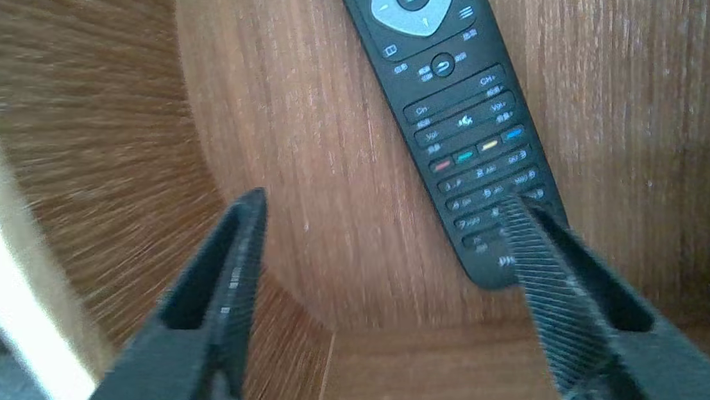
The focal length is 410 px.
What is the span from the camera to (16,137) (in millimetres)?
100

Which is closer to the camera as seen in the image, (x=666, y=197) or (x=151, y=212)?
(x=151, y=212)

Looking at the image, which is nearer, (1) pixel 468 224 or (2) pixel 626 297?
(2) pixel 626 297

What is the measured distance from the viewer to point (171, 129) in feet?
0.57

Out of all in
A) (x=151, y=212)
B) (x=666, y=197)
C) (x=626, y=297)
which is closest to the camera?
(x=626, y=297)

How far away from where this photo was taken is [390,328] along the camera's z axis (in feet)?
0.70

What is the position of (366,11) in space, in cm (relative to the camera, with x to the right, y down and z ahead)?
(0.4, -7.4, 16.4)

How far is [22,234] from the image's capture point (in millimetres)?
96

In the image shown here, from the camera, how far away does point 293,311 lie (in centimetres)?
20.5

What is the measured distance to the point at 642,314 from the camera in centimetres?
7.6

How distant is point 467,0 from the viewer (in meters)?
0.16

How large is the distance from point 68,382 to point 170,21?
15.1 centimetres

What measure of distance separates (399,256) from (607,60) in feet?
0.40

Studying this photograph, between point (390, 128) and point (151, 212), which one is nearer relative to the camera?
point (151, 212)

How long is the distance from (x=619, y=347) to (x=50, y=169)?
5.31 inches

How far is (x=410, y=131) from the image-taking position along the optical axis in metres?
0.17

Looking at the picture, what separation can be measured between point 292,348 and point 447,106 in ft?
0.41

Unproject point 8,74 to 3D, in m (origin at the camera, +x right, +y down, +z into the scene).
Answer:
(-0.086, -0.031, 0.100)

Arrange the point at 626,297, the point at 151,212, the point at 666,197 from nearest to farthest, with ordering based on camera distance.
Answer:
the point at 626,297 → the point at 151,212 → the point at 666,197

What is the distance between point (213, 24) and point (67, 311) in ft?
0.46

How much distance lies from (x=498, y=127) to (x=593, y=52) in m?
0.05

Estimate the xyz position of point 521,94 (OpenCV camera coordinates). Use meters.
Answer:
(0.066, -0.042, 0.167)

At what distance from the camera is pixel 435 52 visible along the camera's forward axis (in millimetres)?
166
